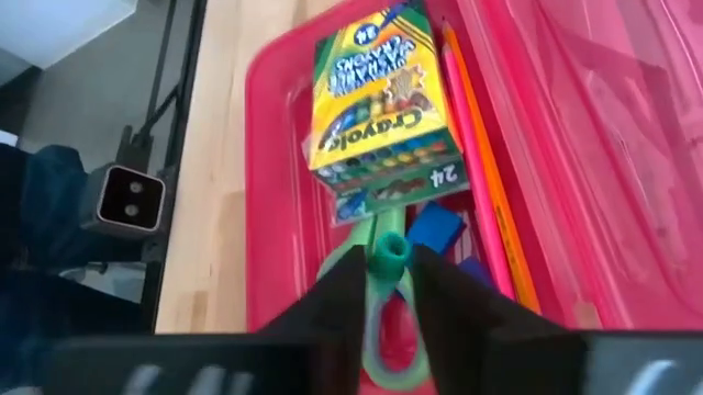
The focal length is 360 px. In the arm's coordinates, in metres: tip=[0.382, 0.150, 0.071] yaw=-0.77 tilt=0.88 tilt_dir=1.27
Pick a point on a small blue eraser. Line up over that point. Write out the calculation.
Small blue eraser: at (436, 229)
Where the gripper would land: (453, 288)
Offset right in the image ≈ -0.004 m
Offset up in the image ≈ 0.027 m
Image right, in the arm's axes = (cos(yaw), sin(yaw)) = (cos(-0.77), sin(-0.77)) = (0.718, -0.696)
Image up, in the arm's axes = (-sin(yaw), cos(yaw)) = (0.696, 0.718)
Move = offset right × image right + offset up × image up = -0.004 × (0.718, -0.696) + 0.027 × (0.696, 0.718) = (0.016, 0.022) m
Goal = tip + move = (0.382, 0.150) + (0.016, 0.022) = (0.398, 0.172) m
Length of the move = √(0.016² + 0.022²) = 0.027 m
Lined up before moving (within 0.02 m)? 0.027 ≥ 0.02, so no
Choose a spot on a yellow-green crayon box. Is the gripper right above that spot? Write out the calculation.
Yellow-green crayon box: at (378, 104)
Where the gripper would land: (453, 288)
Offset right in the image ≈ -0.019 m
Offset up in the image ≈ 0.086 m
Image right, in the arm's axes = (cos(yaw), sin(yaw)) = (cos(-0.77), sin(-0.77)) = (0.718, -0.696)
Image up, in the arm's axes = (-sin(yaw), cos(yaw)) = (0.696, 0.718)
Move = offset right × image right + offset up × image up = -0.019 × (0.718, -0.696) + 0.086 × (0.696, 0.718) = (0.046, 0.075) m
Goal = tip + move = (0.382, 0.150) + (0.046, 0.075) = (0.428, 0.225) m
Length of the move = √(0.046² + 0.075²) = 0.088 m
Lined up (within 0.02 m)? 0.088 ≥ 0.02, so no
